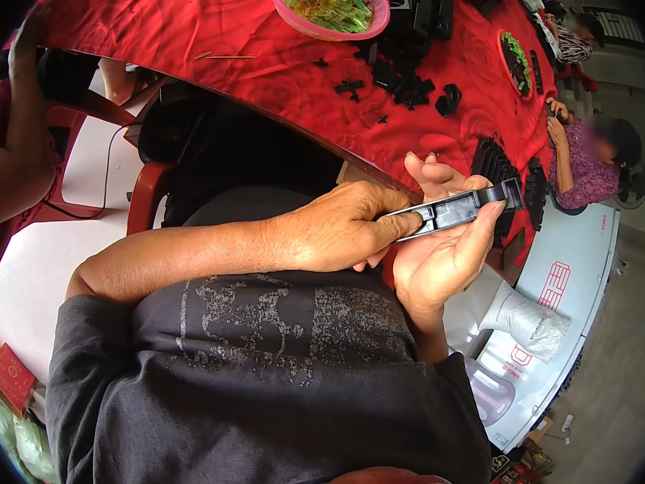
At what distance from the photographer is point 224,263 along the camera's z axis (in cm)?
17.6

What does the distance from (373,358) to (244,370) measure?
107 mm

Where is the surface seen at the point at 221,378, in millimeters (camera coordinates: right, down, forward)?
(-58, 77, 116)

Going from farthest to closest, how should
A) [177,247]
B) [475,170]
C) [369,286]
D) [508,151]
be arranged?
[508,151]
[475,170]
[369,286]
[177,247]

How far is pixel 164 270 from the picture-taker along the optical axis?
17.1 centimetres

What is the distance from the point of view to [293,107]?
274mm

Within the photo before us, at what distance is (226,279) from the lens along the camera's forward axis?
0.605 ft

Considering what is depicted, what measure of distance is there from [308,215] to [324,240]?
0.02m

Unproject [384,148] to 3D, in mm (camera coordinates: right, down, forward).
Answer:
(89, -136, 336)

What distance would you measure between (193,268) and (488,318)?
195.3 centimetres

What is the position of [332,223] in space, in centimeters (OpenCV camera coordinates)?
(0.7, -1.3, 17.4)

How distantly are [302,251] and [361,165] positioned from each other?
209 millimetres

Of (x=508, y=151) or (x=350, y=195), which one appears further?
(x=508, y=151)

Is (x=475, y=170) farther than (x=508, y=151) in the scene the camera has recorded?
No

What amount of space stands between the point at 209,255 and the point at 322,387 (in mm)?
123

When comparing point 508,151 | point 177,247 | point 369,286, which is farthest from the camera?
point 508,151

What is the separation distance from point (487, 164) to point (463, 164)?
5.9 centimetres

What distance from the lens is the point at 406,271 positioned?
218 mm

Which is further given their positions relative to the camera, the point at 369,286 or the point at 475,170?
the point at 475,170

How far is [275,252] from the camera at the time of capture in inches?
6.89

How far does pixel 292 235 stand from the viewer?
0.573 ft

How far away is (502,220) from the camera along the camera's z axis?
479mm

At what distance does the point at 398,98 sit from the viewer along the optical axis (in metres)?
0.32
